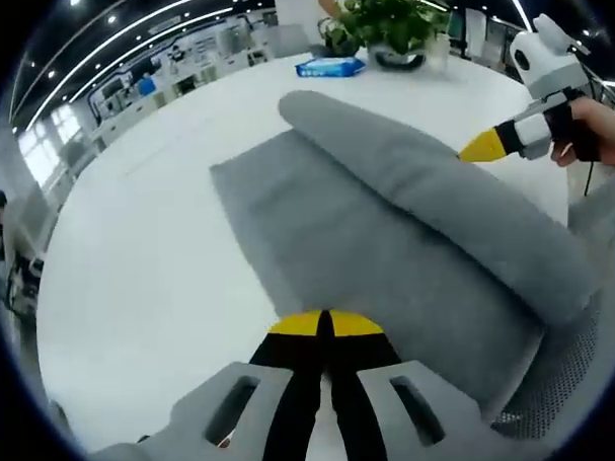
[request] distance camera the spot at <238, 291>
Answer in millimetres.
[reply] 146
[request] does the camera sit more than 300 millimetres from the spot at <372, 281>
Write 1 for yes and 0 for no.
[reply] 0
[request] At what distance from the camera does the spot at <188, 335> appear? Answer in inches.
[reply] 5.0
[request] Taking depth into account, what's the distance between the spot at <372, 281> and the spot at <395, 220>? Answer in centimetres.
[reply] 5.4
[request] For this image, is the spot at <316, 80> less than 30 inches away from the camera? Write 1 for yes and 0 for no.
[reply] 1
